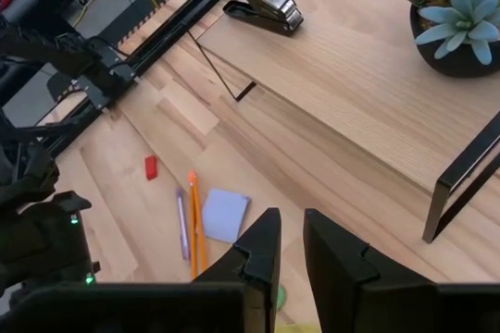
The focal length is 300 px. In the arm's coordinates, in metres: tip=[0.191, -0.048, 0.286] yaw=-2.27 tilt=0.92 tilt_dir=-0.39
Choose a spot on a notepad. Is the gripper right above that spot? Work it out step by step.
Notepad: pixel (226, 203)
Spot straight below the gripper: (371, 299)
Offset right in the picture ≈ -0.196 m
Offset up in the picture ≈ 0.145 m
Picture right, in the arm's axes = (cos(yaw), sin(yaw)) = (cos(-2.27), sin(-2.27)) = (-0.644, -0.765)
Picture up, in the arm's axes = (-sin(yaw), cos(yaw)) = (0.765, -0.644)
Move = offset right × picture right + offset up × picture up = -0.196 × (-0.644, -0.765) + 0.145 × (0.765, -0.644) = (0.237, 0.057) m
Target = tip + move = (0.191, -0.048) + (0.237, 0.057) = (0.428, 0.009) m
Length of the move = √(0.237² + 0.057²) = 0.244 m
Lined up (within 0.02 m)? 0.244 ≥ 0.02, so no
